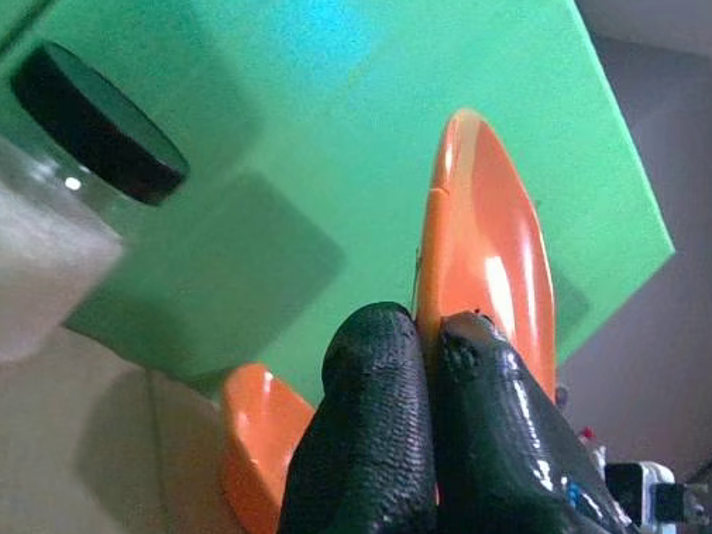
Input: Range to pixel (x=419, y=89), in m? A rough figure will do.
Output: 0.47 m, roughly.
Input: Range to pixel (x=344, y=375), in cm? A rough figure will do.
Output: The camera is 7 cm from pixel (x=344, y=375).
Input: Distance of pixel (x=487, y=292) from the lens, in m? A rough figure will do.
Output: The depth is 0.20 m.
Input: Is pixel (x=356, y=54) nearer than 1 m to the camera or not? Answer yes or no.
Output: yes
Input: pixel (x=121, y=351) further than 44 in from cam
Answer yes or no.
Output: no
